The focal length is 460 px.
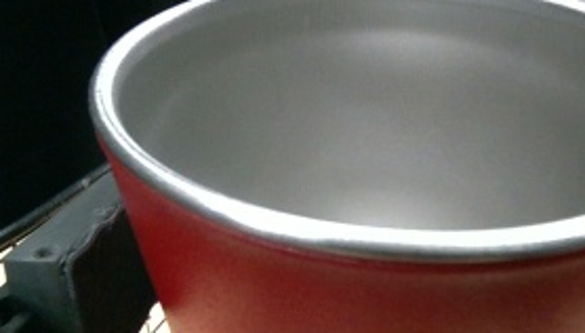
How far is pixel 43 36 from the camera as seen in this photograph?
1.07m

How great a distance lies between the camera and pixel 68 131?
1.18 metres

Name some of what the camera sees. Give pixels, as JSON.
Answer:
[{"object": "cup", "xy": [407, 138]}]

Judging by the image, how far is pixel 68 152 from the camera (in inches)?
46.78

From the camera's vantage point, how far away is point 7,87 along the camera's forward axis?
1.03 m
